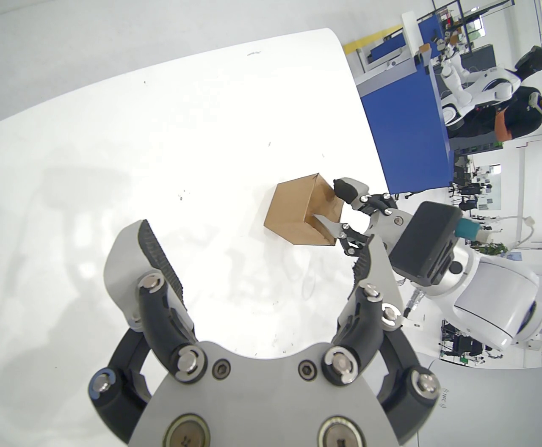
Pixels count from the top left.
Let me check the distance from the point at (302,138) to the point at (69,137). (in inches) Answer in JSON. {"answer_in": 13.7}
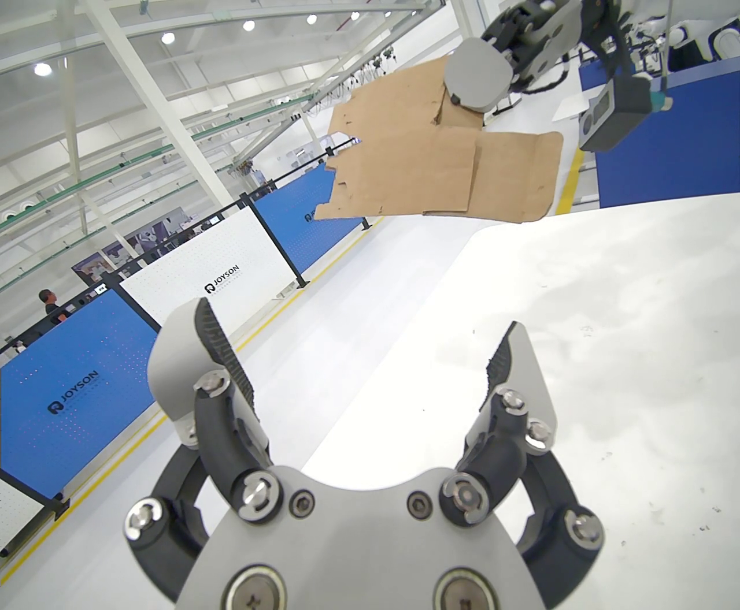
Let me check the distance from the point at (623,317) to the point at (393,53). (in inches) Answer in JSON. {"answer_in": 298.8}
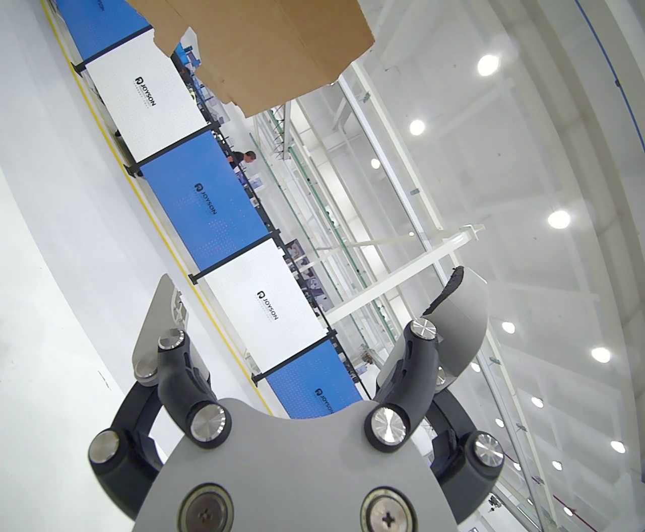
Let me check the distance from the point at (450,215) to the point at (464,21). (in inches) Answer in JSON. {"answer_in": 103.2}
